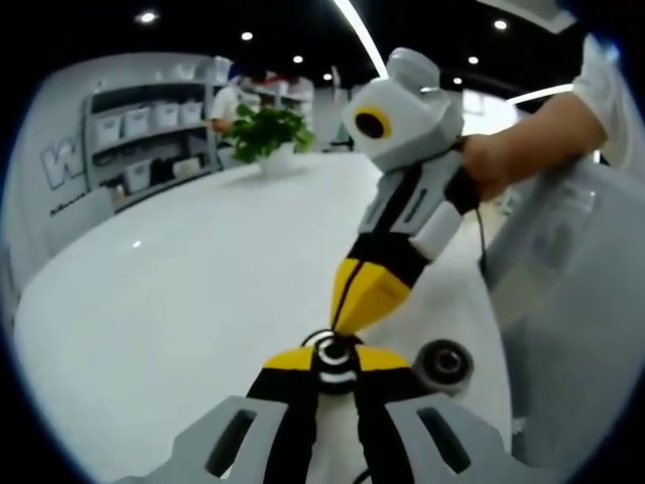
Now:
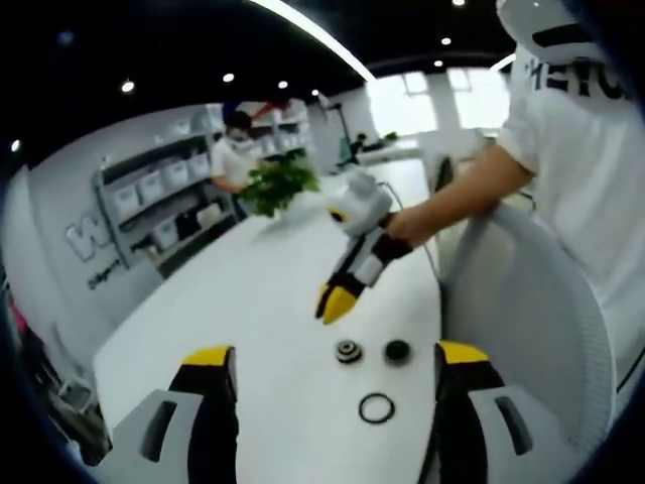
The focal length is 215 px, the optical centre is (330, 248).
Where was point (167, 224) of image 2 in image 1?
[142, 166]
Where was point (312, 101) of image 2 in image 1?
[322, 85]
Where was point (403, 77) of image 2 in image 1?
hidden
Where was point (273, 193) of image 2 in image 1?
[258, 134]
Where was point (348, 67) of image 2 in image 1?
[367, 58]
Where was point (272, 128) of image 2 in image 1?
[275, 98]
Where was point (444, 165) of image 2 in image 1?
hidden
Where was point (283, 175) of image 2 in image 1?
[275, 119]
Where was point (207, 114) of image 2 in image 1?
[214, 65]
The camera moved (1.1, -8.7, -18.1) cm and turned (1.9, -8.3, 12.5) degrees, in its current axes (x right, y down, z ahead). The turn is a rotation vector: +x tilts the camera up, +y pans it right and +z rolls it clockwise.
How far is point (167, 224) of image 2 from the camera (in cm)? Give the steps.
Match in image 1: (142, 166)
Lens distortion: too large to triangulate
Estimated depth ≈ 181.9 cm
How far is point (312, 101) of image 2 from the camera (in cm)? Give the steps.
Match in image 1: (322, 85)
Lens distortion: too large to triangulate
Estimated depth ≈ 440.6 cm
